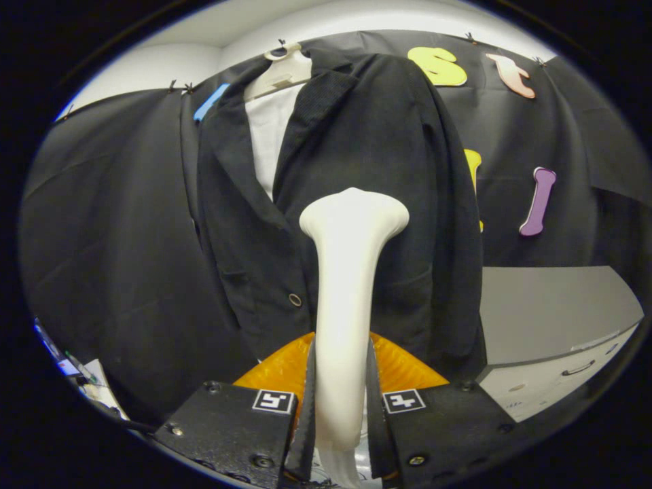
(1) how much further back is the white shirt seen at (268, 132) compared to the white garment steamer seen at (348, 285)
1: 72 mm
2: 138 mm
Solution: 2
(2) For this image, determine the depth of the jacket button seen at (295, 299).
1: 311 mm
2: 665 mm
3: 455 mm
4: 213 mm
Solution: 1
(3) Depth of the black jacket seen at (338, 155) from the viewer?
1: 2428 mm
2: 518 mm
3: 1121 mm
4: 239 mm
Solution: 4
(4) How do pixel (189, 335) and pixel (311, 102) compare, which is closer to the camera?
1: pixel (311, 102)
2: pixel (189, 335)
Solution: 1
